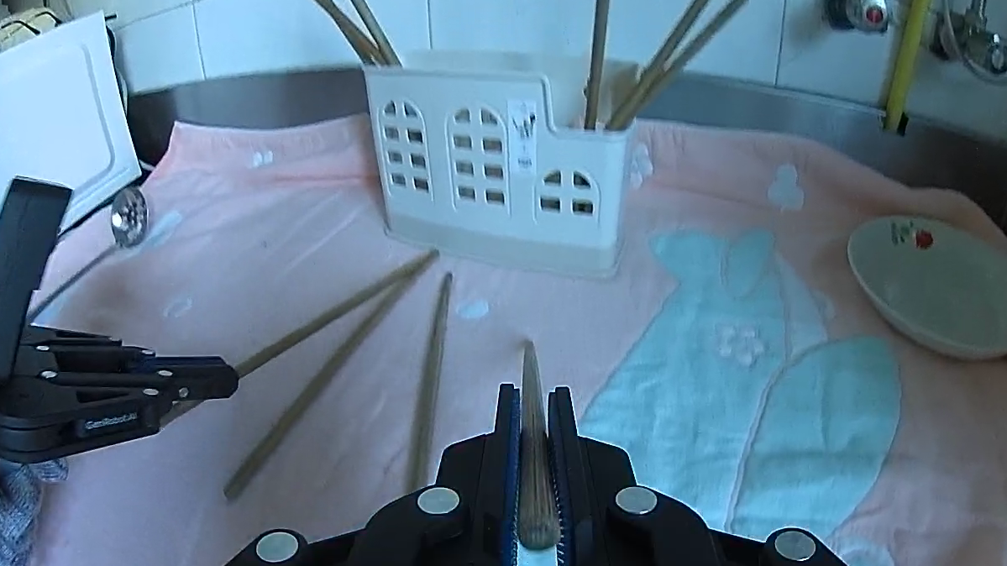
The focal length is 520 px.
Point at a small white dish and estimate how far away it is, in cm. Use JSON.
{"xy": [931, 279], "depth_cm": 33.6}
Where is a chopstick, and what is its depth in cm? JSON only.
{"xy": [390, 55], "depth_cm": 32.5}
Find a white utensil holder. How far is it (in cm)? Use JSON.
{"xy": [488, 172], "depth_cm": 34.9}
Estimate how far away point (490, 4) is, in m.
0.437
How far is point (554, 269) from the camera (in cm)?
37.4
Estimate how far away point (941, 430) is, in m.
0.225
